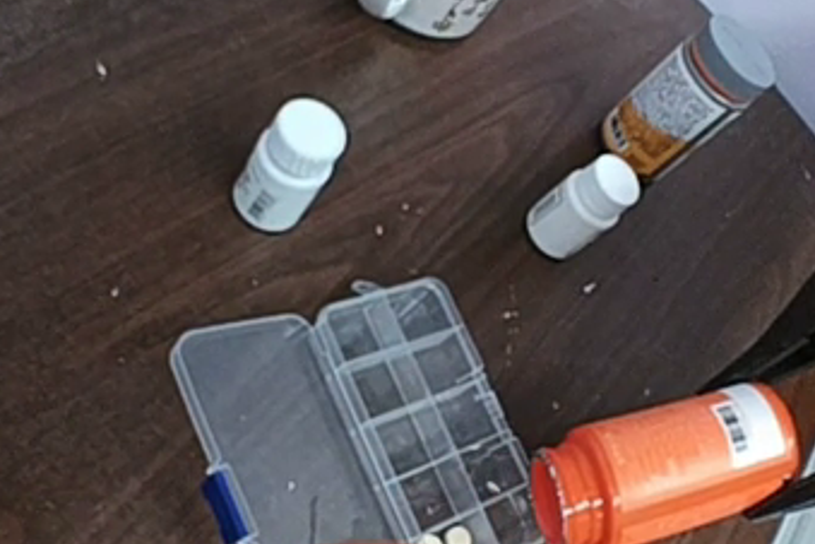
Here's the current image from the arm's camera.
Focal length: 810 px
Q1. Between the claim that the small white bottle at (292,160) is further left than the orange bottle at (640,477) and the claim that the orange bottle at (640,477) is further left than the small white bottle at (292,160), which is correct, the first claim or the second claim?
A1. The first claim.

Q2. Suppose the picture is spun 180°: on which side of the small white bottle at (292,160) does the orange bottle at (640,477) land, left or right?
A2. Left.

